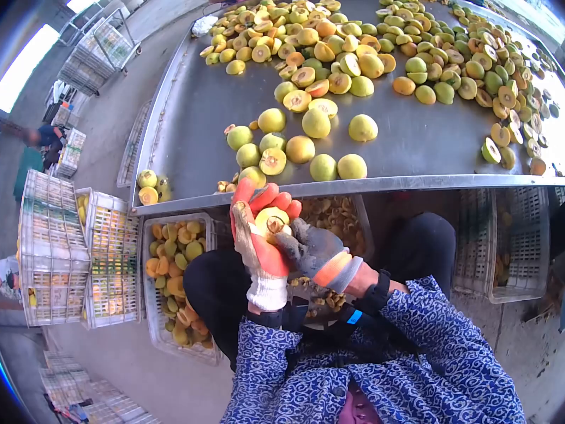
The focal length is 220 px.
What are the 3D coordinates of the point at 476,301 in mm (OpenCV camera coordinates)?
(778, 360, 558)

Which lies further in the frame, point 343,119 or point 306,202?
point 306,202

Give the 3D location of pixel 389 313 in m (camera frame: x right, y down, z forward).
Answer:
(0.162, 0.155, 0.277)

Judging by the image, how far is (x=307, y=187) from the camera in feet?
1.35

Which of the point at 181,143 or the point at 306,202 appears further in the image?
the point at 306,202

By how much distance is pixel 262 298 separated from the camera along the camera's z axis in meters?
0.32

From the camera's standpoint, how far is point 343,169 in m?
0.42

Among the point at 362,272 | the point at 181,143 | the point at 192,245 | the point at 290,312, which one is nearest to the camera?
the point at 362,272

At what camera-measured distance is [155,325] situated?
695 millimetres

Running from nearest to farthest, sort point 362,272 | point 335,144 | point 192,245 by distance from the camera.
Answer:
1. point 362,272
2. point 335,144
3. point 192,245

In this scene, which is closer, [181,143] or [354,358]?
[354,358]

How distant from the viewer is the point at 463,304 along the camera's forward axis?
22.86 inches

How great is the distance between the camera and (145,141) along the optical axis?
59.4 cm

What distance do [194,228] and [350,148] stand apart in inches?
21.09

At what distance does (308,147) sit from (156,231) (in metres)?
0.65

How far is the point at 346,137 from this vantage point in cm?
47.3

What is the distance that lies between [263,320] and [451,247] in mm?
337

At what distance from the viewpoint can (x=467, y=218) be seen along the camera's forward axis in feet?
1.92

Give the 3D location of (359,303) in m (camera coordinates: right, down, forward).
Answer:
(0.117, 0.142, 0.300)

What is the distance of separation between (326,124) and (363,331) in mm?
430

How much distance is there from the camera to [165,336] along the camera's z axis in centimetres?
72.2

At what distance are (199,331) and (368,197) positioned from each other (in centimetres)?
82.4

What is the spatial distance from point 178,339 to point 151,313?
0.16m
